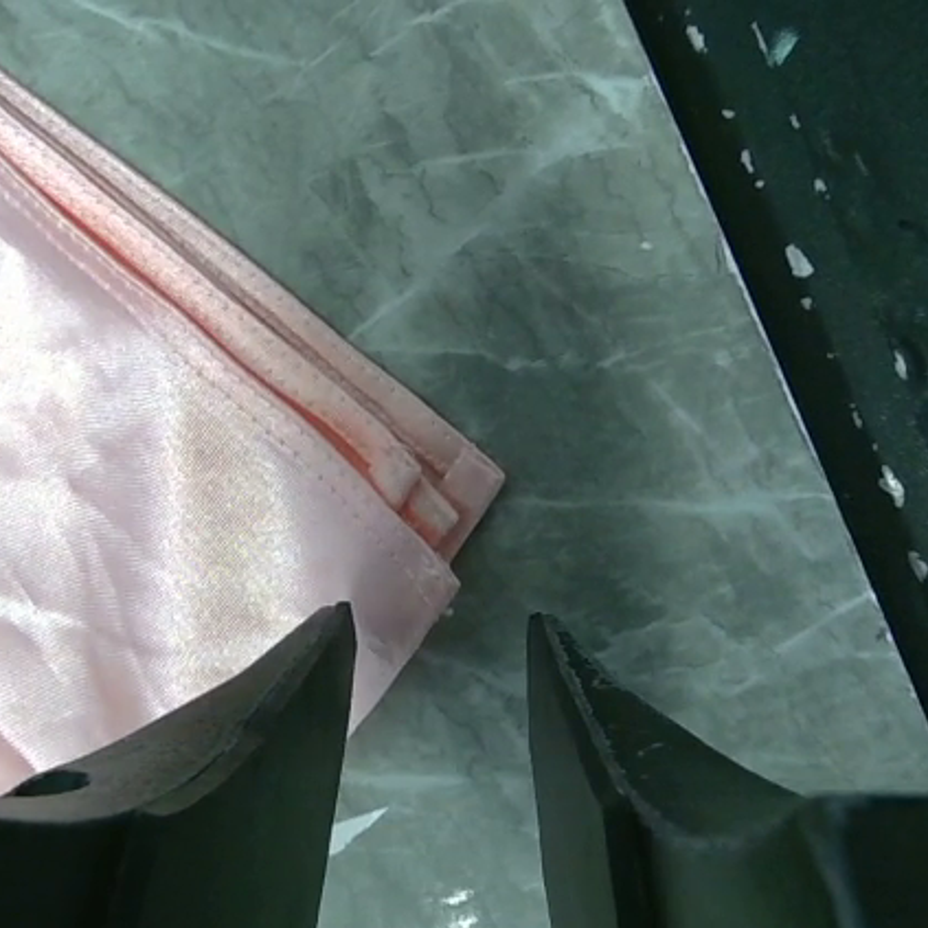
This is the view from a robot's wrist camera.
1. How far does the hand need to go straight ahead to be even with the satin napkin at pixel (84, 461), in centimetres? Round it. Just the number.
4
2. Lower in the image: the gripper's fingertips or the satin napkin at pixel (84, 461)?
the gripper's fingertips
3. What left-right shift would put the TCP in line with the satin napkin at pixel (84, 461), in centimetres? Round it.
left: 7
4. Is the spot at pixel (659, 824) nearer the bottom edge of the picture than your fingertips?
yes
